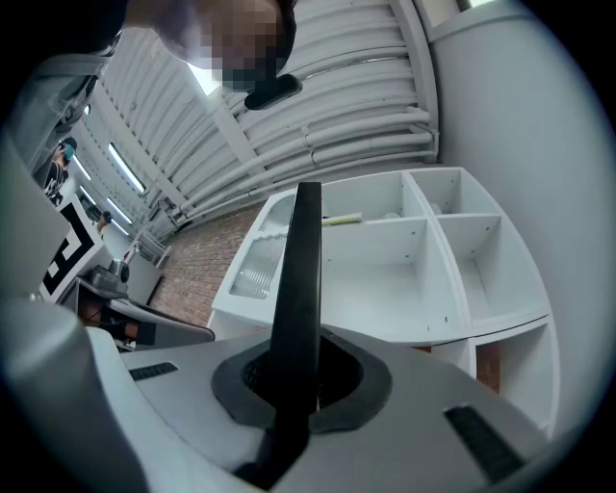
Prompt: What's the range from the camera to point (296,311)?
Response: Approx. 2.4in

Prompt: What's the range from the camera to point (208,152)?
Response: Approx. 61.8in

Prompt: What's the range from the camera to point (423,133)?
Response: Approx. 30.2in

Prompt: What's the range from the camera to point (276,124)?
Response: Approx. 49.6in

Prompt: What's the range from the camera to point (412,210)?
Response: Approx. 19.1in

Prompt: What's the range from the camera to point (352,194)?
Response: Approx. 26.8in

